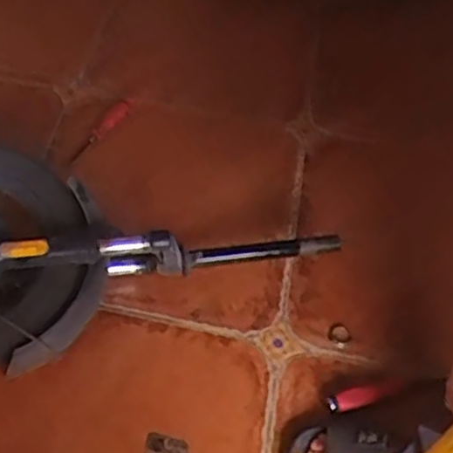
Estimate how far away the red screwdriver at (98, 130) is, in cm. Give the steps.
Edge pixels: (68, 162), (130, 105)
Real size across the line of sight ~ 16.6 cm
Size in pixels = sqrt((130 - 68)**2 + (162 - 105)**2) = 84 px
Focal length ~ 670 px
Distance = focal length * real size / size in pixels = 670 * 16.6 / 84 = 132.4 cm
